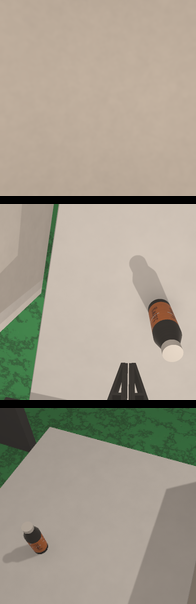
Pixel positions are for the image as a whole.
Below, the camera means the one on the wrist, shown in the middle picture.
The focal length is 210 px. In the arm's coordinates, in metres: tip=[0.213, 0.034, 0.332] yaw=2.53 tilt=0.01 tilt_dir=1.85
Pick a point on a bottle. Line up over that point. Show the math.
Bottle: at (166, 330)
Going straight down, the gripper lands at: (128, 268)
Offset right in the picture: about 0.058 m
Offset up in the picture: about -0.065 m
Picture right, in the arm's axes = (cos(yaw), sin(yaw)) = (cos(2.53), sin(2.53)) = (-0.819, 0.574)
Picture up, in the arm's axes = (-sin(yaw), cos(yaw)) = (-0.574, -0.819)
Move = offset right * picture right + offset up * picture up = 0.058 * (-0.819, 0.574) + (-0.065) * (-0.574, -0.819) = (-0.010, 0.087) m
Target = tip + move = (0.213, 0.034) + (-0.010, 0.087) = (0.203, 0.121) m
Length of the move = sqrt((-0.010)^2 + 0.087^2) = 0.088 m
Lined up to begin with (within 0.02 m)? 0.088 >= 0.02, so no
